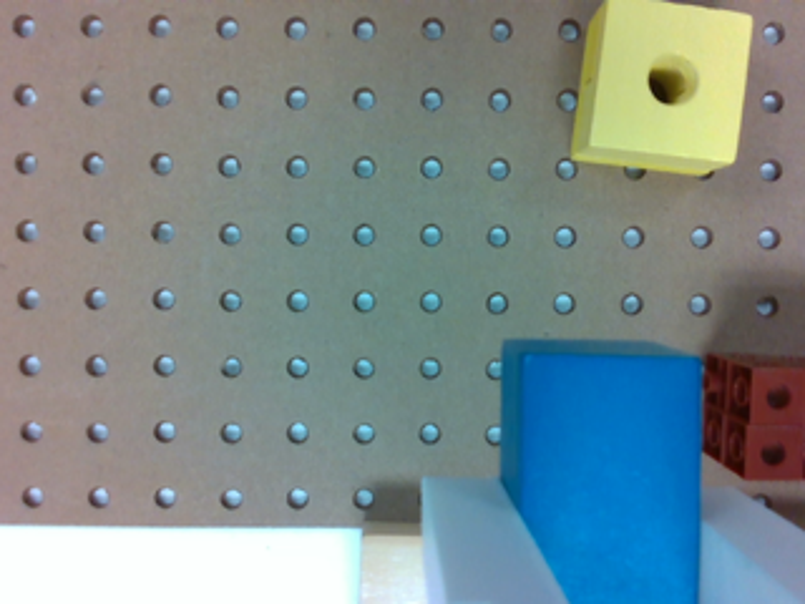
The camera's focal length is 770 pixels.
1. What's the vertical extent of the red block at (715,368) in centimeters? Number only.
1.5
